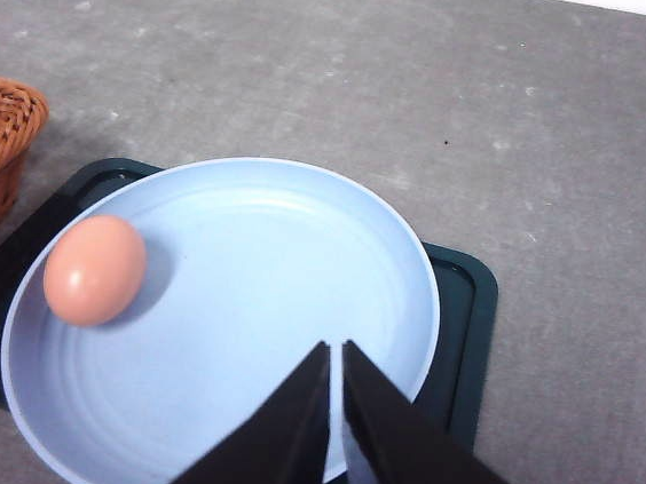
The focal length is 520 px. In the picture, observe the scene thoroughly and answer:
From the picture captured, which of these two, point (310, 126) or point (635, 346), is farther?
point (310, 126)

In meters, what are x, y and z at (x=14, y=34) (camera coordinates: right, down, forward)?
(-0.272, -0.183, 0.460)

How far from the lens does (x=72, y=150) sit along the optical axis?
360 mm

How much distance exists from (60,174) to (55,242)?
9.9 cm

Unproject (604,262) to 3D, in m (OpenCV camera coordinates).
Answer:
(0.169, 0.012, 0.310)

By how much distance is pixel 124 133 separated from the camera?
37.5cm

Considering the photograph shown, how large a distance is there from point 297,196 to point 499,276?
0.128 meters

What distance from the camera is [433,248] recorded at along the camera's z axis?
11.89 inches

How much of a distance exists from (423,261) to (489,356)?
61 mm

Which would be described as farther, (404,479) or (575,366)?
(575,366)

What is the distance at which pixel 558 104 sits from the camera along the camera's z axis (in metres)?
0.418

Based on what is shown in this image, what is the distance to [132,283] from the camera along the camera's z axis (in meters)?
0.249

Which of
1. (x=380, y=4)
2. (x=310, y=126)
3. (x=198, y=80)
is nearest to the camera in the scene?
(x=310, y=126)

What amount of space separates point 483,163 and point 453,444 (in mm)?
316

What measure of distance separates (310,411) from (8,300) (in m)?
0.245

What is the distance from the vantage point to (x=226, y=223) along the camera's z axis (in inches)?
12.02

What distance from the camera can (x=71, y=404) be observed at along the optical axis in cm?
23.0

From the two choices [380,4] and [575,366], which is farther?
[380,4]

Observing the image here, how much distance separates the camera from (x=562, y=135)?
391 mm

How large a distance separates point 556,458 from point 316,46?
37.7 cm

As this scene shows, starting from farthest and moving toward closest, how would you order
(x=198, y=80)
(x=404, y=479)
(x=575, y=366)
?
1. (x=198, y=80)
2. (x=575, y=366)
3. (x=404, y=479)

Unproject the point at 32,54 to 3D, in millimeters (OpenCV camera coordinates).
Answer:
(-244, -158, 440)

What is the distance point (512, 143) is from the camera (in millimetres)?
383
